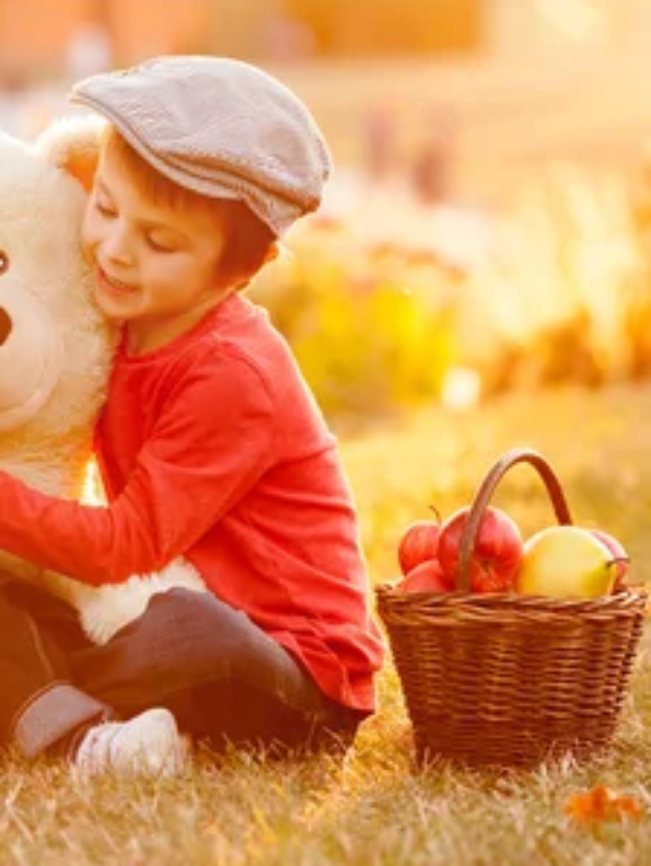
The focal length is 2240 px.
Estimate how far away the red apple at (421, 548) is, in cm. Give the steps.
Edges: (437, 522), (404, 575)
True size: about 10.5 cm
Size in pixels = sqrt((437 - 404)^2 + (575 - 522)^2) = 62 px
Distance = focal length * true size / size in pixels = 2240 * 10.5 / 62 = 379.4 cm
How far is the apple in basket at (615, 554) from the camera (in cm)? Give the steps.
Edges: (595, 529), (617, 591)
True size: about 10.7 cm
Size in pixels = sqrt((617 - 595)^2 + (591 - 529)^2) = 66 px
Distance = focal length * true size / size in pixels = 2240 * 10.7 / 66 = 363.2 cm
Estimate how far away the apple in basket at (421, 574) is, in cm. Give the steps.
Edges: (398, 586), (451, 586)
True size: about 8.6 cm
Size in pixels = 451 - 398 = 53 px
Distance = focal length * true size / size in pixels = 2240 * 8.6 / 53 = 363.5 cm
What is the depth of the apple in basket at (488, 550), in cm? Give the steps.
Edges: (436, 550), (522, 550)
True size: about 14.0 cm
Size in pixels = 522 - 436 = 86 px
Distance = focal length * true size / size in pixels = 2240 * 14.0 / 86 = 364.7 cm
